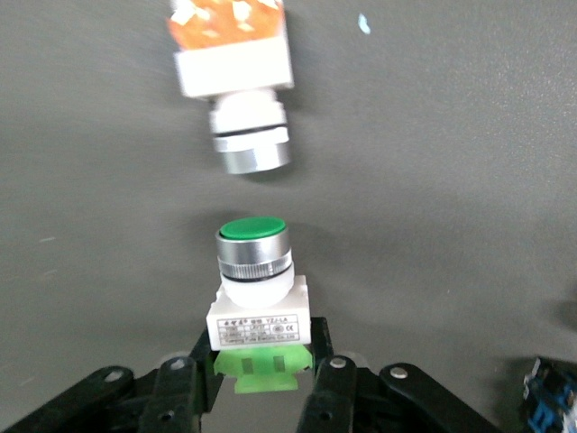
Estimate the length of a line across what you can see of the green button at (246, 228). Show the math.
Physical size ≈ 2.6 cm
Endpoints: (220, 231), (285, 225)
Apparent size = √((285 - 220)² + (231 - 225)²) = 65 px
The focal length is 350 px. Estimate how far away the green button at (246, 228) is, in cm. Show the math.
Depth = focal length × physical size / apparent size = 350 × 2.6 / 65 = 14.0 cm
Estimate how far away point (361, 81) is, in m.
0.148
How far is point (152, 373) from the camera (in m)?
0.122
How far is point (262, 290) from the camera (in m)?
0.131
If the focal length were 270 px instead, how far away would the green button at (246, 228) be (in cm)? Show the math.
Depth = focal length × physical size / apparent size = 270 × 2.6 / 65 = 10.8 cm
